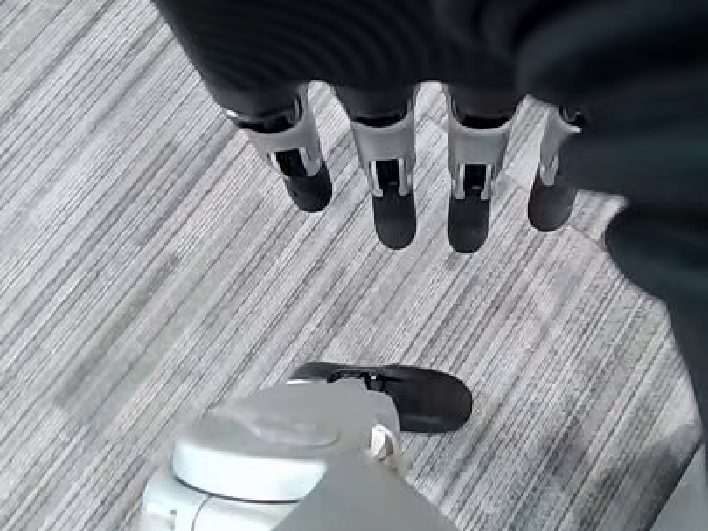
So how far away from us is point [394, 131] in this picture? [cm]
approx. 14.1 cm
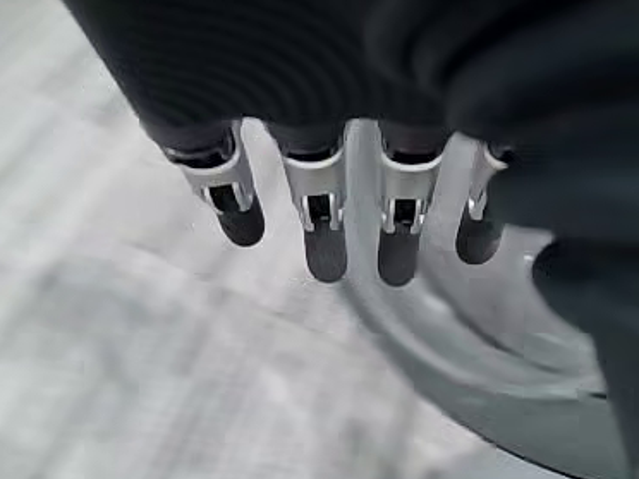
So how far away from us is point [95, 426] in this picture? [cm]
approx. 51.1 cm
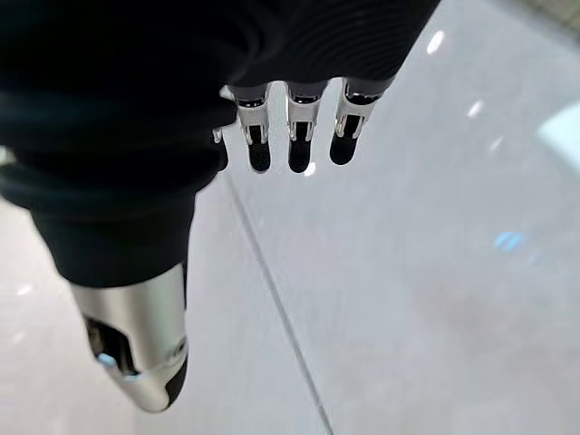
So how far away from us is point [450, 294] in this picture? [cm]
approx. 47.1 cm
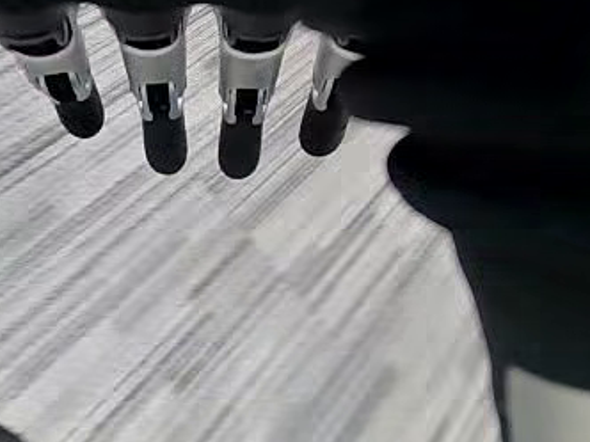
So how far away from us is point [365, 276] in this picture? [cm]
approx. 78.7 cm
